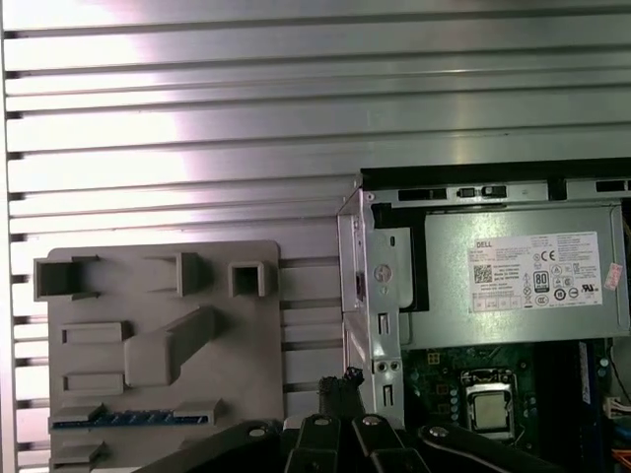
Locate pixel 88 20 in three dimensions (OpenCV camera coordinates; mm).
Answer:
(-222, -218, 380)

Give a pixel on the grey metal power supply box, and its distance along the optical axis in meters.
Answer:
[449, 297], 0.221 meters

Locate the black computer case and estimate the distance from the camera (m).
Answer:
(463, 177), 0.213 m

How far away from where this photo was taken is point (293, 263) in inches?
14.88

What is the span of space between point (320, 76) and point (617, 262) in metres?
0.290

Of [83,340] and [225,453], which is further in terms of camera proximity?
[83,340]

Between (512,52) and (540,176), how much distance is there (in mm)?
243

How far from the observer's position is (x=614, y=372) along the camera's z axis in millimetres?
375

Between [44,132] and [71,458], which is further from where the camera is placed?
[44,132]

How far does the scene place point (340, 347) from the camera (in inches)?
14.74

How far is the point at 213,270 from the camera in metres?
0.367

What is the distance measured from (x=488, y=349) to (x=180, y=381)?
289mm

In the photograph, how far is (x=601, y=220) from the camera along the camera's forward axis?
0.224m

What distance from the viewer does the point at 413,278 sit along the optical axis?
211 millimetres

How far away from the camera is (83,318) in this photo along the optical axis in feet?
1.186

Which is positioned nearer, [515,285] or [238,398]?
[515,285]

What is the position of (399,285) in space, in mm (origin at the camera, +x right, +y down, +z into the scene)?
(46, 23, 209)

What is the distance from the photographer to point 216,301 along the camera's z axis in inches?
14.41

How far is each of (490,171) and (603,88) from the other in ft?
0.939
